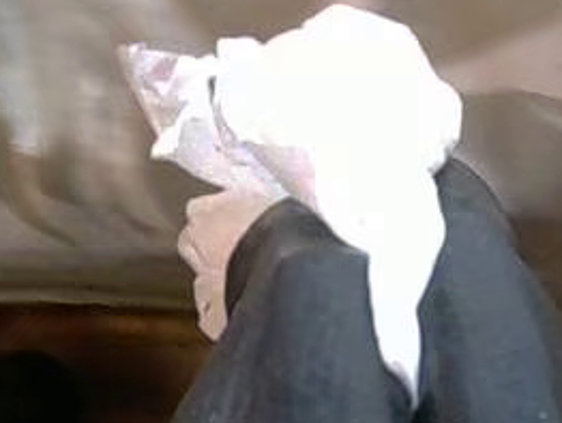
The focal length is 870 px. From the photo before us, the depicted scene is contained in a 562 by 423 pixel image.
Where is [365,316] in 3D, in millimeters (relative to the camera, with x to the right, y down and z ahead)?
(6, 7, 60)

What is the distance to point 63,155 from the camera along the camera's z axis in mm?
204

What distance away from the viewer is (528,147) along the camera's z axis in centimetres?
17.1

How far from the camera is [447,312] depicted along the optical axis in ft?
0.198

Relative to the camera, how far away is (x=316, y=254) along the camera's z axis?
6.5 centimetres

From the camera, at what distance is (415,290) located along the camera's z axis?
0.064m

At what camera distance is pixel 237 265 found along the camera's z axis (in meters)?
0.076

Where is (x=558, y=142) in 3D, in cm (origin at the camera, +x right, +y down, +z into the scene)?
(5.6, -1.4, 16.9)

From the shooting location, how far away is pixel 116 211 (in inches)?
8.69

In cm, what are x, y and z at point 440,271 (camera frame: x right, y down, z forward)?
(1.2, 0.5, 6.5)

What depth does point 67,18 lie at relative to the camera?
0.167 meters

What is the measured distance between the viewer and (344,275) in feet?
0.204
